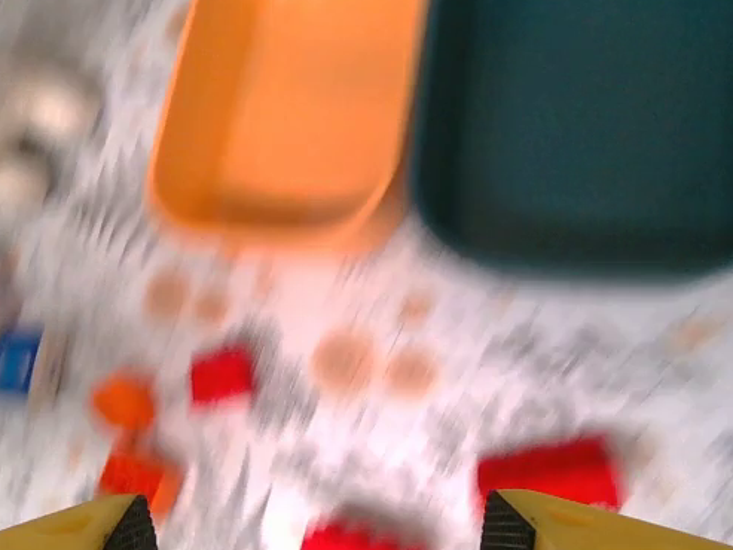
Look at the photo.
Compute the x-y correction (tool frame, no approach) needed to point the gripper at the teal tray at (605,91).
166 mm to the right; 40 mm up
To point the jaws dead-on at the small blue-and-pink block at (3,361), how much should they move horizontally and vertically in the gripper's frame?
228 mm to the left; 152 mm down
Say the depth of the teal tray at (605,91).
323 mm
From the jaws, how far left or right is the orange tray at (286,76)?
17 mm to the left
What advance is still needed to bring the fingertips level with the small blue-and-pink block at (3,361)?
300 mm
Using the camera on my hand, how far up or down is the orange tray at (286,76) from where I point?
40 mm up
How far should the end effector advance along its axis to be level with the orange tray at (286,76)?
378 mm
